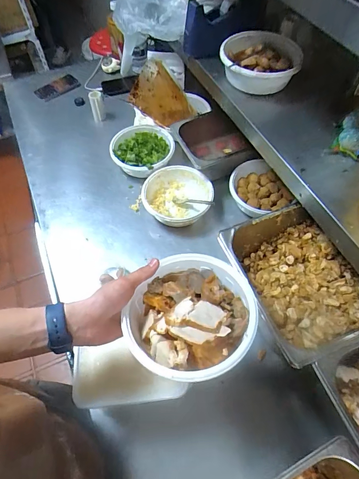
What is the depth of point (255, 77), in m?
0.63
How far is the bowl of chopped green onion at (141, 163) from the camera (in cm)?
86.0
